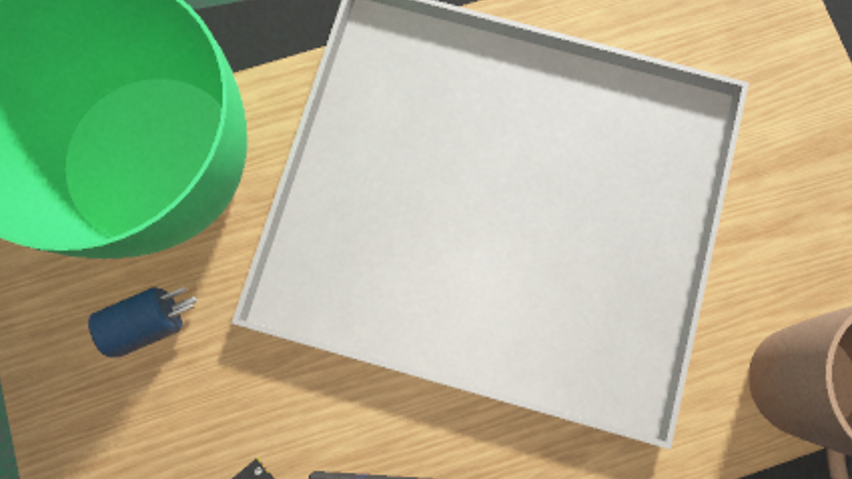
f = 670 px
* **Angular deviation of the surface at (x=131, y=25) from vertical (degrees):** 11
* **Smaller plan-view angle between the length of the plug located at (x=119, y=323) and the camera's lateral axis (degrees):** 24
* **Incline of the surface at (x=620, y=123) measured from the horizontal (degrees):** 0
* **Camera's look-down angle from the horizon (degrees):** 78
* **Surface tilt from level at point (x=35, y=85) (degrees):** 76
